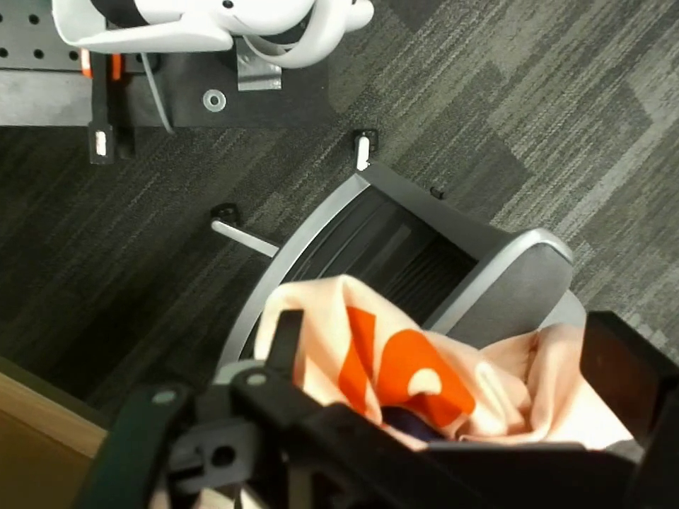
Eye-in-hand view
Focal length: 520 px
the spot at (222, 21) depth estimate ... 306 mm.
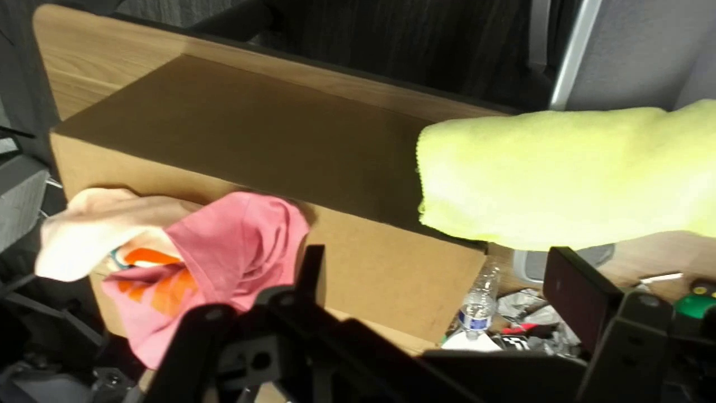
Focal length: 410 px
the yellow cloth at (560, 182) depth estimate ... 224 mm.
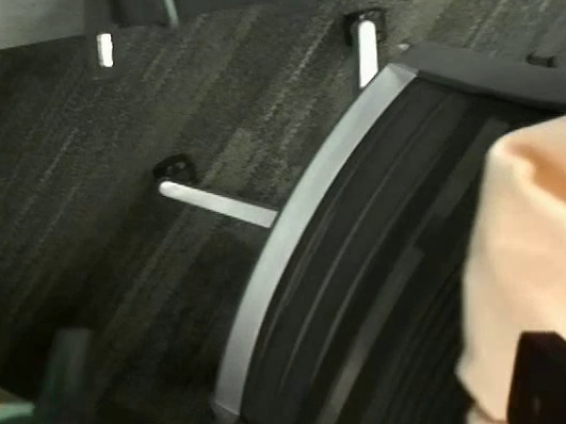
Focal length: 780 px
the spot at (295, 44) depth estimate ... 1369 mm.
